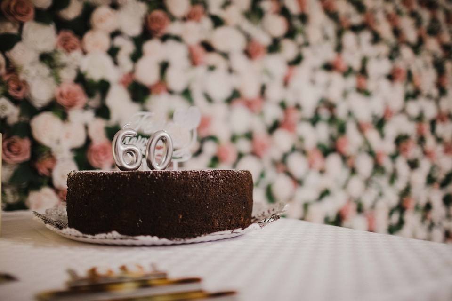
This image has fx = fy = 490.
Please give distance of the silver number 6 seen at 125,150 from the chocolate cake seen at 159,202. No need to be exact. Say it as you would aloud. ninety-six millimetres
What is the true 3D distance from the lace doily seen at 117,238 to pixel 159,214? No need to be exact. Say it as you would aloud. fifty-eight millimetres
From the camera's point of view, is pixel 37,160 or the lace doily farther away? pixel 37,160
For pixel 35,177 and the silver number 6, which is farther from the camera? pixel 35,177
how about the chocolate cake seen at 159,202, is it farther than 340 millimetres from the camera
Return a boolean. true
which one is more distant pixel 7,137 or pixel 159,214 pixel 7,137
